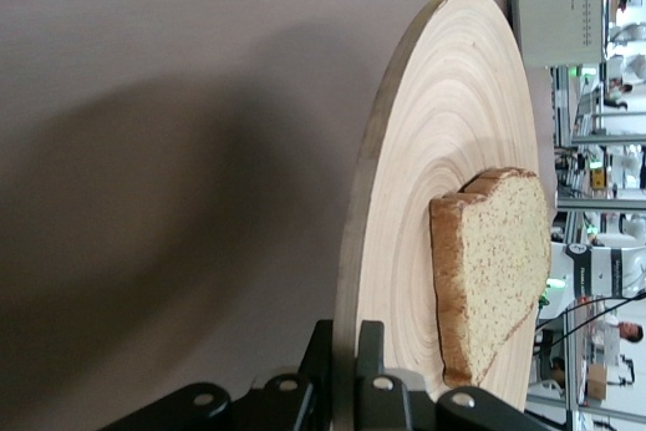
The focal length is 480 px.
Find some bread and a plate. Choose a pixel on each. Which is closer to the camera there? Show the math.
Bread: at (491, 265), depth ~ 29.0 cm
Plate: at (436, 167), depth ~ 25.7 cm
Depths: 25.7 < 29.0
Answer: plate
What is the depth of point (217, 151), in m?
0.257
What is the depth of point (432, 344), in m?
0.269
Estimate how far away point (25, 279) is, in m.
0.172
